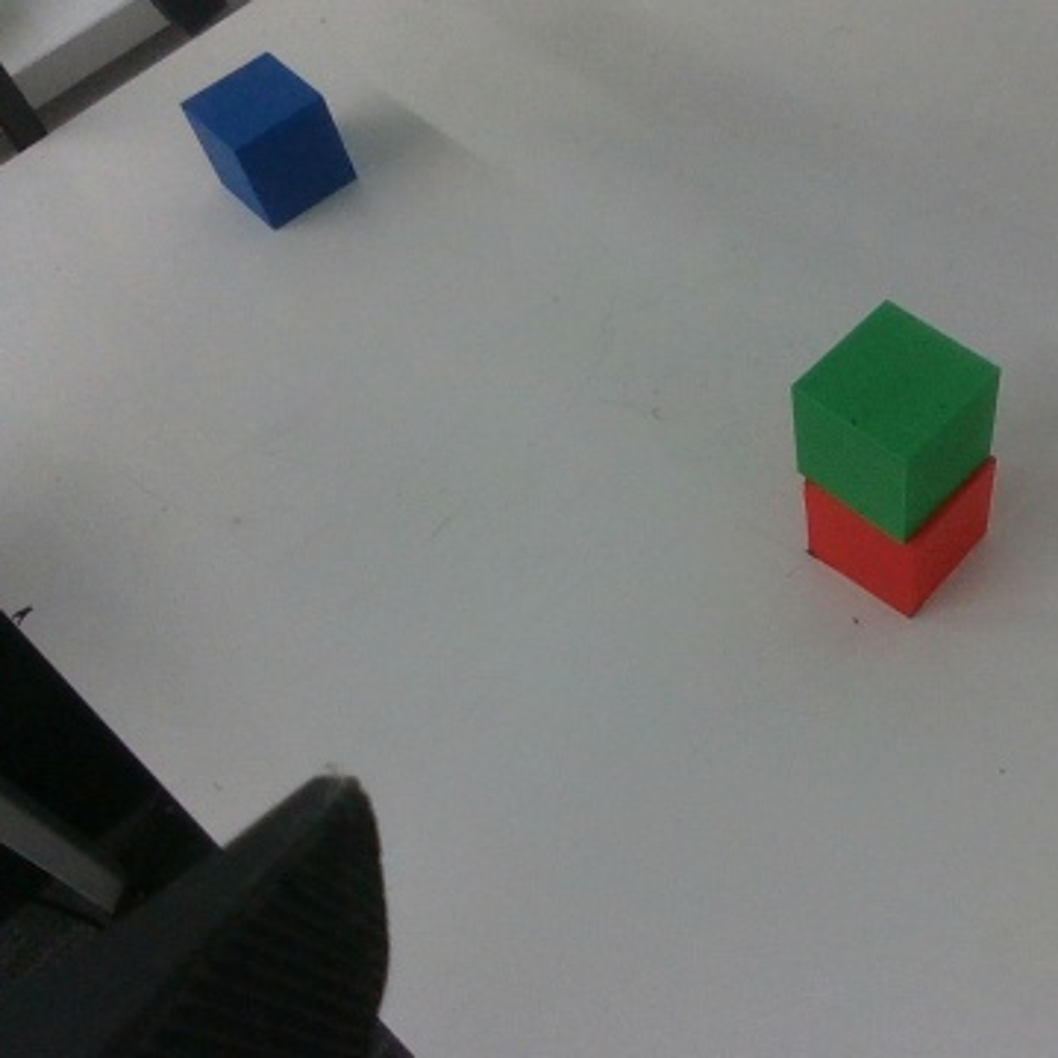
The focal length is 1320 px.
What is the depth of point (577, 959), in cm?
44.0
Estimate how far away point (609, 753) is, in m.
0.479
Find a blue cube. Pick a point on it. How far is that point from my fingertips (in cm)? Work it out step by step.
Where the fingertips would meet: pixel (773, 894), depth ≈ 11.9 cm
Blue cube: pixel (263, 127), depth ≈ 60.5 cm
Ahead = object depth - fingertip depth = 60.5 - 11.9 = 48.6 cm
Right of the fingertips ≈ -20.2 cm
Down from the fingertips ≈ -21.7 cm
Total distance = √(ahead² + right² + down²) = √(48.6² + (-20.2)² + (-21.7)²) = 56.9 cm
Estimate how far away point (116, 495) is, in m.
0.564
